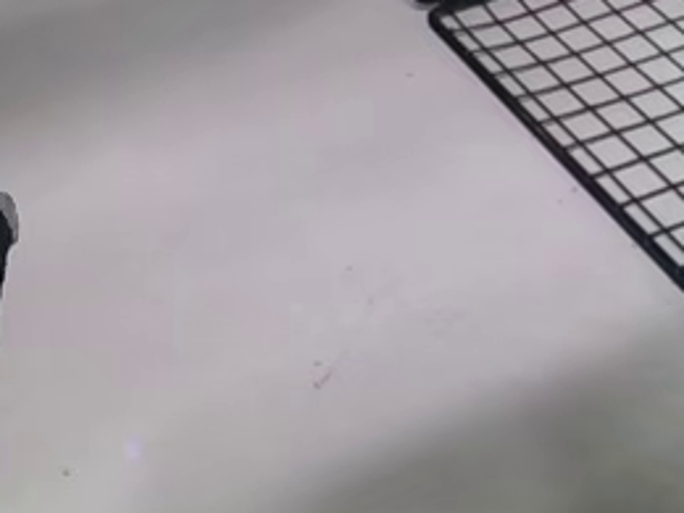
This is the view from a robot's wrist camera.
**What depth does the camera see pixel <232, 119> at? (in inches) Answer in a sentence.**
Pixel <232, 119> is at a depth of 11.9 in.

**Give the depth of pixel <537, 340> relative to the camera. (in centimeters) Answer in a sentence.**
Seen from the camera, pixel <537, 340> lies at a depth of 24.7 cm.

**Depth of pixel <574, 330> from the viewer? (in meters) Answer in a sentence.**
Looking through the camera, pixel <574, 330> is about 0.248 m away.

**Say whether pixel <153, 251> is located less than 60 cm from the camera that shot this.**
yes

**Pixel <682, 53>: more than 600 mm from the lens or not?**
no

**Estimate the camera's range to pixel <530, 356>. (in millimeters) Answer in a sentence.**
The distance between the lens and pixel <530, 356> is 243 mm.

